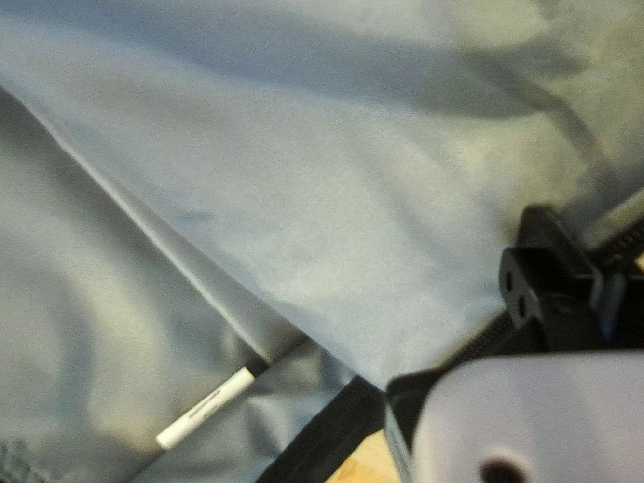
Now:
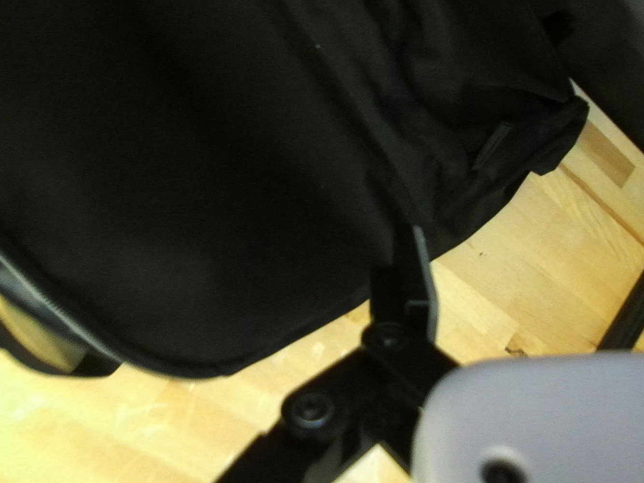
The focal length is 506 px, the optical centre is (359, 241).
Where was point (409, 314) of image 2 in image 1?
on the gripper
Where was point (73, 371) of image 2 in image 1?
out of view
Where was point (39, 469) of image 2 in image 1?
out of view
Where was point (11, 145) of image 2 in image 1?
out of view
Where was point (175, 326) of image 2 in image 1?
out of view
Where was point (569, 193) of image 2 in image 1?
hidden
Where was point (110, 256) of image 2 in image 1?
out of view
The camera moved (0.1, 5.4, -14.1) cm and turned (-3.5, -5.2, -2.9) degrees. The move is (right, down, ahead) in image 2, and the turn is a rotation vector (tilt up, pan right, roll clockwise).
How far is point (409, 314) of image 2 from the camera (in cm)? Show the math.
Same point in image 1: it moves with the camera, so can't triangulate
Depth by eye ~ 10.9 cm
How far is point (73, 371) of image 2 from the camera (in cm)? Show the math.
Same point in image 1: out of view, so can't triangulate
Depth by eye ~ 33.7 cm
